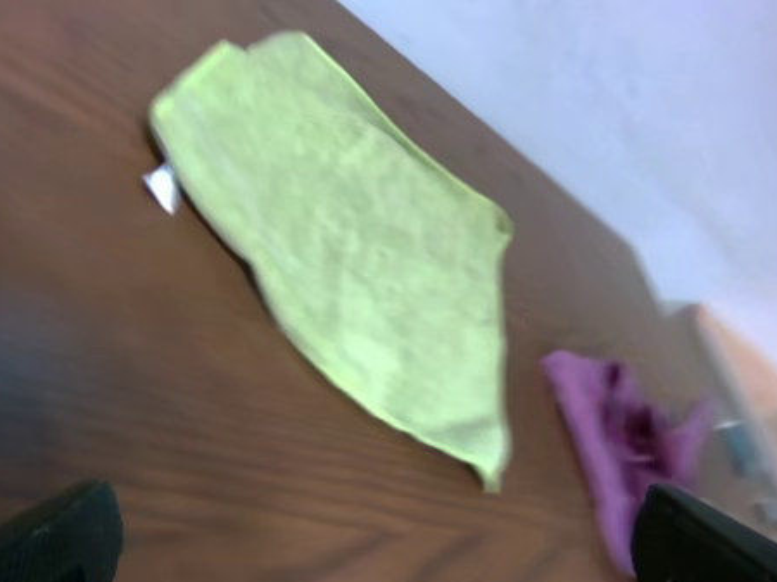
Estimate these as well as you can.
When packing items in order from the camera's right side to its left side, would the gripper be packed before the white tag at [163, 183]? Answer: yes
For a person standing where the camera is and facing the same way, which hand, right or left, is nearer to the white tag at [163, 183]? Answer: left
